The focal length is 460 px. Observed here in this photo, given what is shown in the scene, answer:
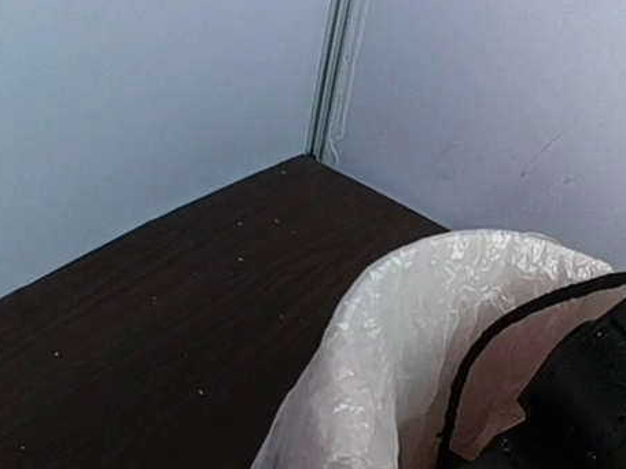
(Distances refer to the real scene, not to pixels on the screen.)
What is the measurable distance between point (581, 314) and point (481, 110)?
583 mm

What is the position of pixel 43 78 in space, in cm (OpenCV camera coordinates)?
(-31.2, -18.8, 45.9)

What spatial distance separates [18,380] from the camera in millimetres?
422

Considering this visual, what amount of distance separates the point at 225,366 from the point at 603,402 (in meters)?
0.406

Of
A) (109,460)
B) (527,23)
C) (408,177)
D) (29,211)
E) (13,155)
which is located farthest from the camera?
(408,177)

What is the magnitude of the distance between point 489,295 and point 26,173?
20.82 inches

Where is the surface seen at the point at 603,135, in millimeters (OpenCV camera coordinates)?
(444, -166, 609)

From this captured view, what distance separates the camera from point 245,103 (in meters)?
0.758

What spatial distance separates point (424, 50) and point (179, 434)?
0.704 m

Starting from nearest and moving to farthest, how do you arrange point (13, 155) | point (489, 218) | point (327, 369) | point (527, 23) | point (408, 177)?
point (327, 369) < point (13, 155) < point (527, 23) < point (489, 218) < point (408, 177)

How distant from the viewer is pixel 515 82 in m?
0.675

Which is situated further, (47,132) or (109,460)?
(47,132)

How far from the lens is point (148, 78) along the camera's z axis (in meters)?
0.584

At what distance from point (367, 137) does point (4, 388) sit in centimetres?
76.0

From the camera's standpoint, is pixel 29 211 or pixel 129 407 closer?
pixel 129 407

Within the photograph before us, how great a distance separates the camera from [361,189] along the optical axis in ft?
2.797

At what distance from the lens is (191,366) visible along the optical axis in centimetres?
48.0

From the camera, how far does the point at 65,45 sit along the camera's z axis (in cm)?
46.2

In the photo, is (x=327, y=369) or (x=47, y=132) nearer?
(x=327, y=369)

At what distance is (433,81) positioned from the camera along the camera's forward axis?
770 millimetres

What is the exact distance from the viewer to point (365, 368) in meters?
0.163

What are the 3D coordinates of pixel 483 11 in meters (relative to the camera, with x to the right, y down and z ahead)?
(0.269, -0.368, 0.659)

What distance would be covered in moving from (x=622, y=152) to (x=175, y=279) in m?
0.684
